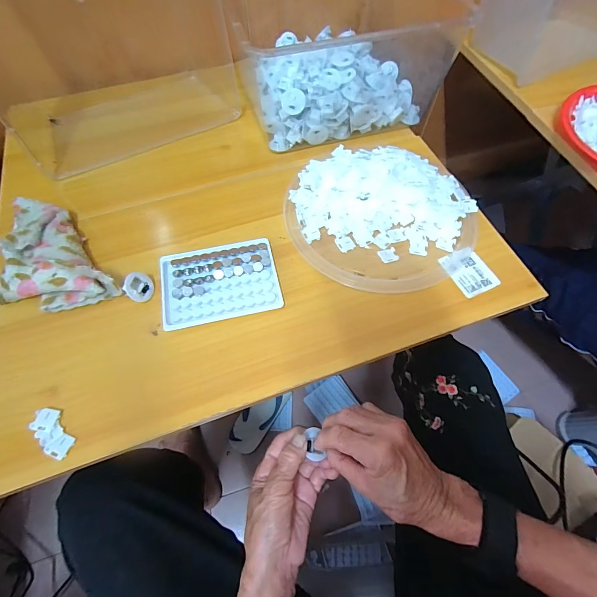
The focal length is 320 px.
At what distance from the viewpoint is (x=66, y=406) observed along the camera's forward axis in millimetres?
307

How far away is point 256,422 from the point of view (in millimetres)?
736

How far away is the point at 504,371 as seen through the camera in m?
0.801

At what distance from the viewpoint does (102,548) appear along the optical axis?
0.287 metres

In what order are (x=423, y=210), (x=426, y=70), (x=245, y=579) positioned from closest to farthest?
1. (x=245, y=579)
2. (x=423, y=210)
3. (x=426, y=70)

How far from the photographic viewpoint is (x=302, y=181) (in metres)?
0.416

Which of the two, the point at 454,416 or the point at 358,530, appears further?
the point at 358,530

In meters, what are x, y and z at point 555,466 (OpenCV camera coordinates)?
(0.373, 0.244, 0.470)

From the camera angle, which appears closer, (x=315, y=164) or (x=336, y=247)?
(x=336, y=247)

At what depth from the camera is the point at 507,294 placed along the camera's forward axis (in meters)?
0.370

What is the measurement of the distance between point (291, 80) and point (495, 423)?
508 mm

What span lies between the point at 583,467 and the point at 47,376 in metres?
0.702

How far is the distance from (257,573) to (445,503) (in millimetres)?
171

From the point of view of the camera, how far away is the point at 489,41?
53.7cm

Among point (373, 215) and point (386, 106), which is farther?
point (386, 106)

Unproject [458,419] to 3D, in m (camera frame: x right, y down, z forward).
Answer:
(0.199, 0.150, 0.402)

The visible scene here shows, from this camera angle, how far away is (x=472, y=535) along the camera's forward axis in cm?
26.0

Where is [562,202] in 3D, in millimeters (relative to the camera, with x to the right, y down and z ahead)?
(730, -266, 896)

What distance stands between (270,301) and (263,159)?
1.056 feet

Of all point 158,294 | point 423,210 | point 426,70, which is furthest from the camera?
point 426,70

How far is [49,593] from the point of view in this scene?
56.0 cm

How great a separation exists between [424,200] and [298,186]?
0.159 meters

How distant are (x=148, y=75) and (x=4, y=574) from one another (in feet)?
2.927
